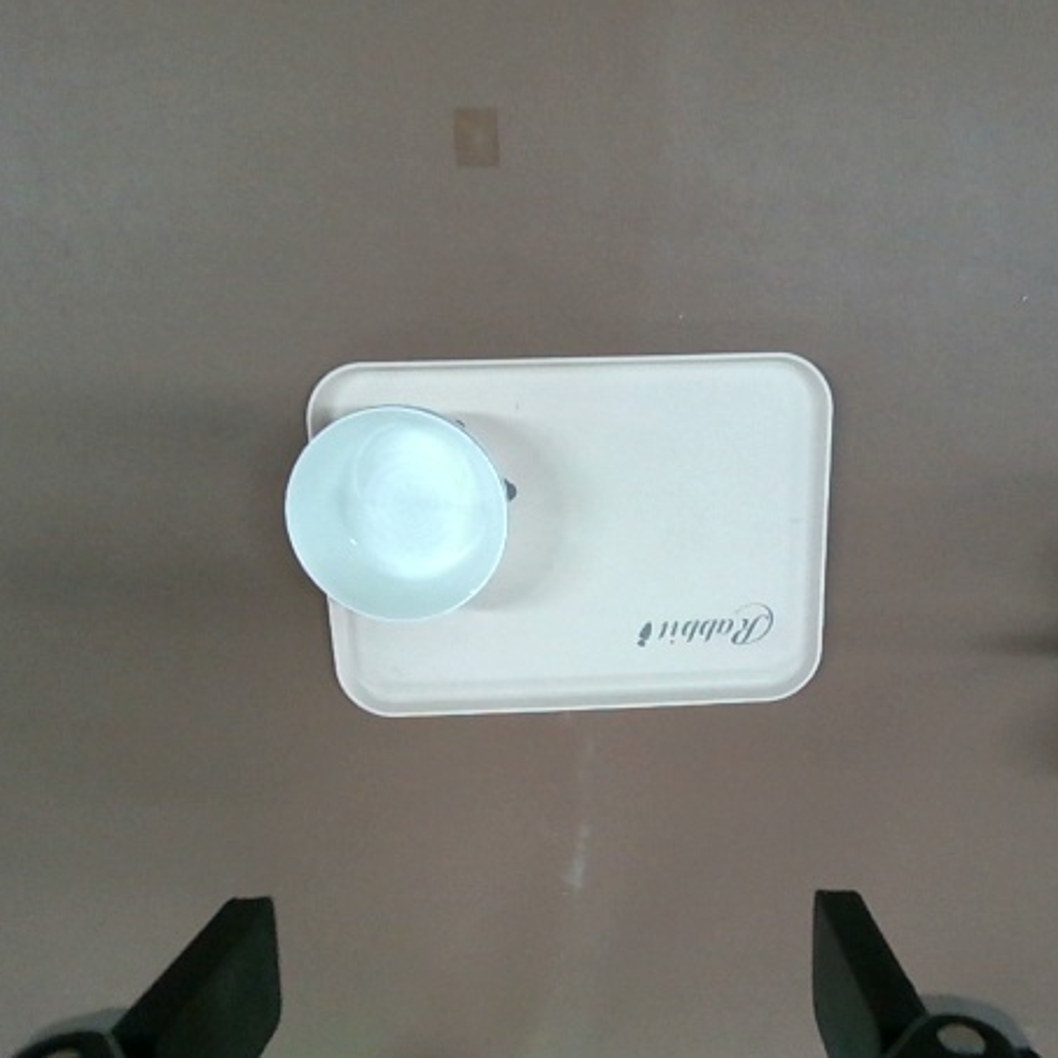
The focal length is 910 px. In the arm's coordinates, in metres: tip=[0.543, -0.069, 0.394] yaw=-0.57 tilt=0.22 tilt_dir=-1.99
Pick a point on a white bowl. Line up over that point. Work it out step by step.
White bowl: pixel (395, 505)
Where the gripper would land: (567, 471)
Gap right in the picture ≈ -0.101 m
Gap up in the picture ≈ -0.015 m
Picture right, in the arm's axes = (cos(yaw), sin(yaw)) = (cos(-0.57), sin(-0.57)) = (0.842, -0.540)
Picture up, in the arm's axes = (-sin(yaw), cos(yaw)) = (0.540, 0.842)
Move = gap right × picture right + gap up × picture up = -0.101 × (0.842, -0.540) + (-0.015) × (0.540, 0.842) = (-0.093, 0.042) m
Target = tip + move = (0.543, -0.069) + (-0.093, 0.042) = (0.450, -0.027) m
Distance to move = √((-0.093)² + 0.042²) = 0.102 m
Lined up to begin with (within 0.02 m)? 0.102 ≥ 0.02, so no
